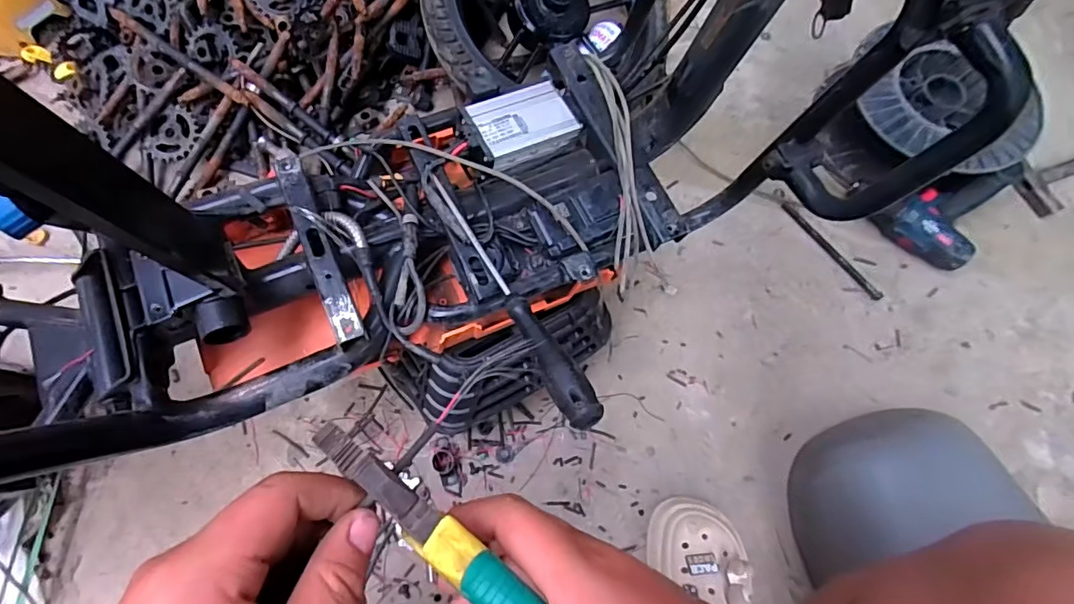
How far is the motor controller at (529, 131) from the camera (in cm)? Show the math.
Opposite edges: (472, 145), (573, 112)
Physical size across the line of sight ≈ 10.5 cm
Size in the image = √((573 - 472)² + (145 - 112)²) = 106 px
Focal length ≈ 530 px
Distance = focal length · physical size / size in the image = 530 · 10.5 / 106 = 52.5 cm
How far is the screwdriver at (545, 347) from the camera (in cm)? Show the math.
Opposite edges: (437, 177), (592, 425)
Physical size across the line of sight ≈ 23.7 cm
Size in the image = √((592 - 437)² + (425 - 177)²) = 292 px
Distance = focal length · physical size / size in the image = 530 · 23.7 / 292 = 43.0 cm
